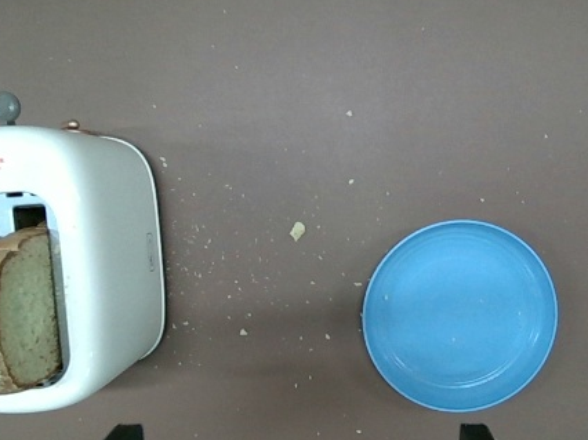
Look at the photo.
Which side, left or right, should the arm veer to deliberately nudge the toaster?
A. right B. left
B

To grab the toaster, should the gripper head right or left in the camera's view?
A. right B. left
B

